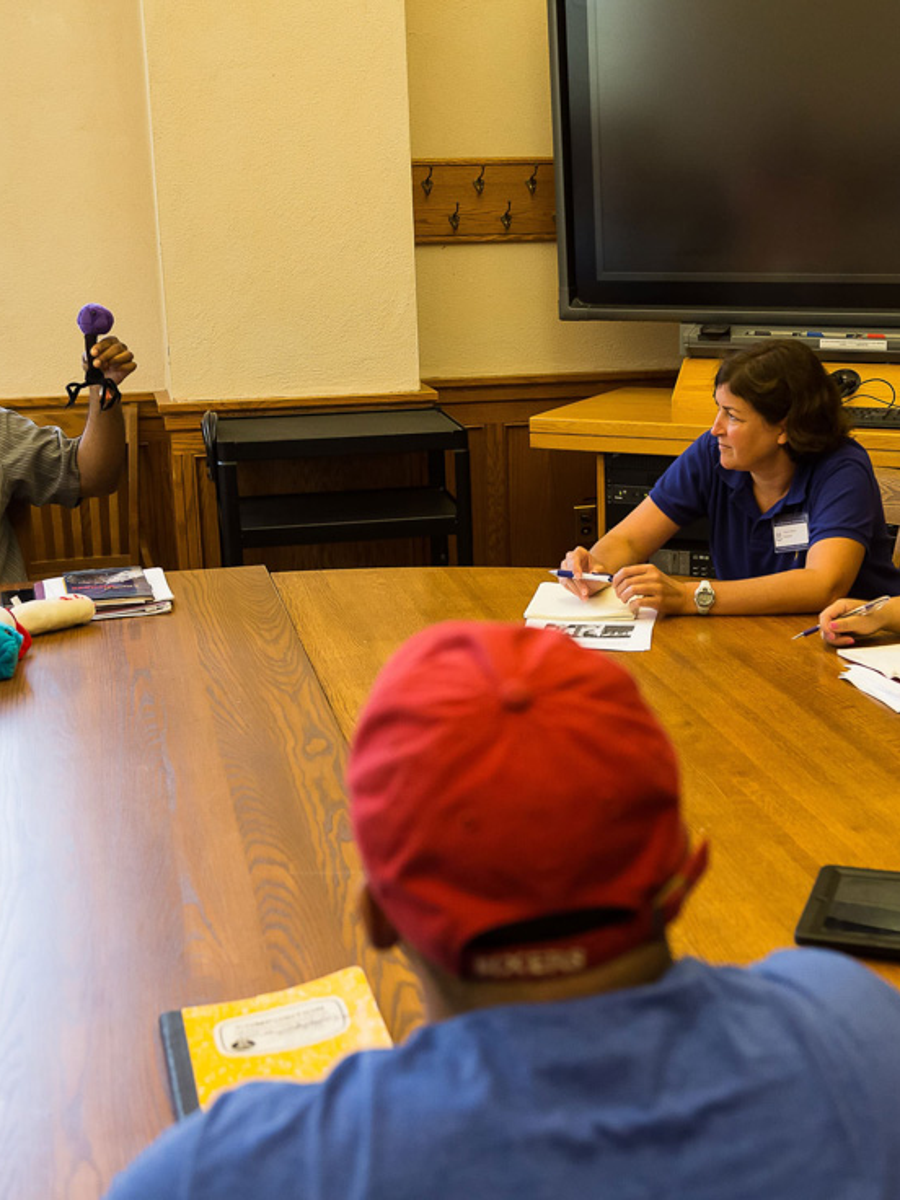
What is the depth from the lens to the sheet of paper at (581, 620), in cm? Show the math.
Opposite edges: (525, 609), (653, 629)
Actual size across the view ≈ 20.8 cm
Size in pixels = √((653 - 525)² + (629 - 609)²) = 130 px
Focal length ≈ 1420 px
Distance = focal length × actual size / size in pixels = 1420 × 20.8 / 130 = 227.2 cm
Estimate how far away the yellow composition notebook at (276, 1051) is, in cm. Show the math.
Opposite edges: (166, 1068), (377, 1007)
Actual size across the view ≈ 17.4 cm
Size in pixels = √((377 - 166)² + (1068 - 1007)²) = 220 px
Distance = focal length × actual size / size in pixels = 1420 × 17.4 / 220 = 112.3 cm
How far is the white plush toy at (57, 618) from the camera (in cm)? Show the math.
Opposite edges: (15, 620), (95, 610)
Actual size across the view ≈ 12.8 cm
Size in pixels = √((95 - 15)² + (620 - 610)²) = 81 px
Distance = focal length × actual size / size in pixels = 1420 × 12.8 / 81 = 224.4 cm
